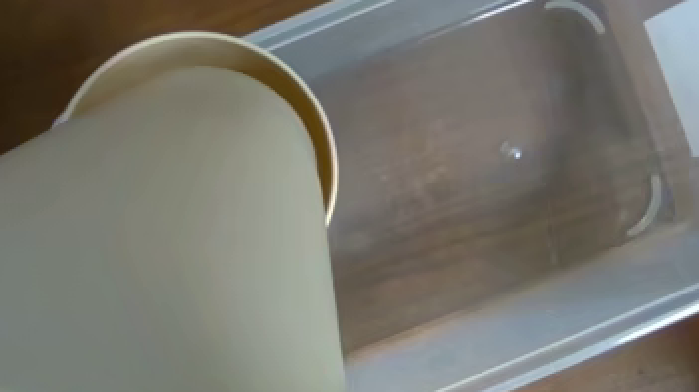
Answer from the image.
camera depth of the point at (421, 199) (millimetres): 383
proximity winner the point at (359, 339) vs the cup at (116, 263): cup at (116, 263)
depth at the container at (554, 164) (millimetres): 385
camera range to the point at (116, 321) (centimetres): 6
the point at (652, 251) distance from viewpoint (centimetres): 37
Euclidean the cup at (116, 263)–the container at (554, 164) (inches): 14
